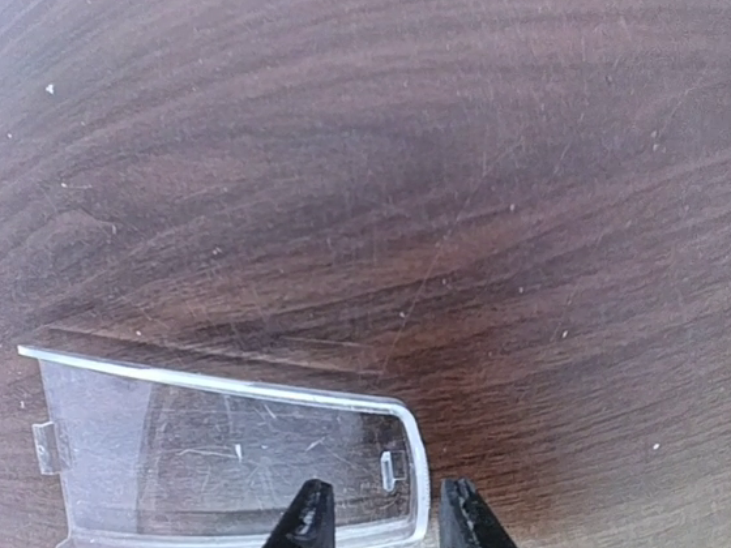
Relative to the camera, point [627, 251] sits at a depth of 4.1 inches.
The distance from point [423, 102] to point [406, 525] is 4.6 inches.
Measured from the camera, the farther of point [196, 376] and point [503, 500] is point [196, 376].
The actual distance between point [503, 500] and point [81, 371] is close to 5.6 inches.
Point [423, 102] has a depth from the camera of 4.6 inches.
